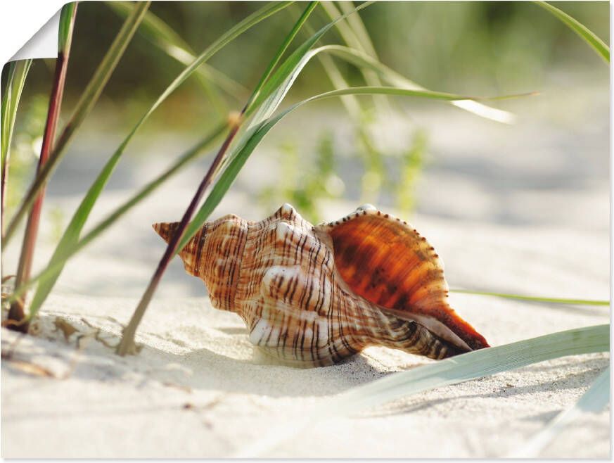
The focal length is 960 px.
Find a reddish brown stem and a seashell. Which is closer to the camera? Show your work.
Reddish brown stem: pixel (38, 201), depth ≈ 27.8 cm
Seashell: pixel (328, 286), depth ≈ 30.7 cm
Compare the depths: 27.8 < 30.7
Closer to the camera: reddish brown stem
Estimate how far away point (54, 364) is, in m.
0.26
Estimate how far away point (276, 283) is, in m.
0.30
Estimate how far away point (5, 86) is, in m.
0.29
